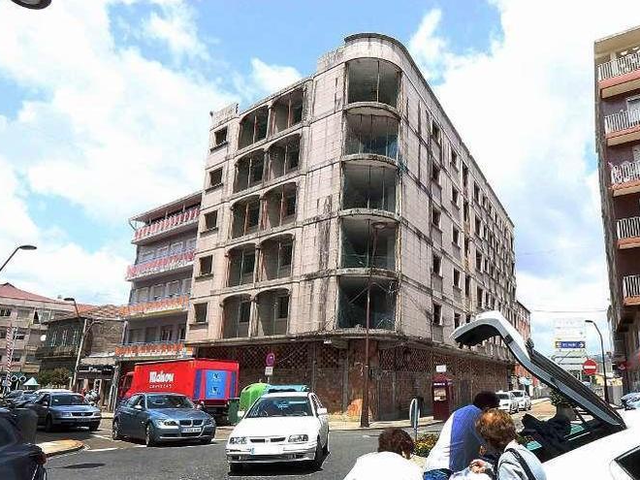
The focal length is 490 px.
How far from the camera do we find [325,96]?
3123 cm

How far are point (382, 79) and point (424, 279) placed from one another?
43.1 ft

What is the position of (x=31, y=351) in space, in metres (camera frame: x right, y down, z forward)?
(-42.23, 16.38, 75.87)

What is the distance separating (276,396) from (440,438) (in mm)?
7219

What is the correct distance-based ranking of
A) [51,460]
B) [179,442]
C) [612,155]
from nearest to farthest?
[51,460]
[179,442]
[612,155]

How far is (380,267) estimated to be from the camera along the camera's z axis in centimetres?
2840

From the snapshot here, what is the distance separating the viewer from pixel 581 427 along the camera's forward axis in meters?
3.76

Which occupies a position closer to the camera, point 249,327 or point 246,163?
point 249,327

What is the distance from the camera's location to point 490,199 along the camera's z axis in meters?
51.1

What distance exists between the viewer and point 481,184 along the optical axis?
47.6m

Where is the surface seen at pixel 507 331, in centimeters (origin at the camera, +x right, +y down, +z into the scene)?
(146, 71, 373)

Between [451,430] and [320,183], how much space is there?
25.2 meters

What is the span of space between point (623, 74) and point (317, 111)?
17347 millimetres

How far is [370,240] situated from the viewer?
2940cm

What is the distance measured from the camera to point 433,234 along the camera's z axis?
33205mm

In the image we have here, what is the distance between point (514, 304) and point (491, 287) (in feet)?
52.0

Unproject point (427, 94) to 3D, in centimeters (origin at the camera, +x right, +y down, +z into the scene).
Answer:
(778, -1054, 3527)

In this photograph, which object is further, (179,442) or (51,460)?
(179,442)

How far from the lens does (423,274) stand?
3057 centimetres

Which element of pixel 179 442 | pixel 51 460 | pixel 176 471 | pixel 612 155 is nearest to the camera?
pixel 176 471

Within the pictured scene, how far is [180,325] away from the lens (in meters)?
38.2

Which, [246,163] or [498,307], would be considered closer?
[246,163]

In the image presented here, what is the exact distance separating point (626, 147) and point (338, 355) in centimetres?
1850
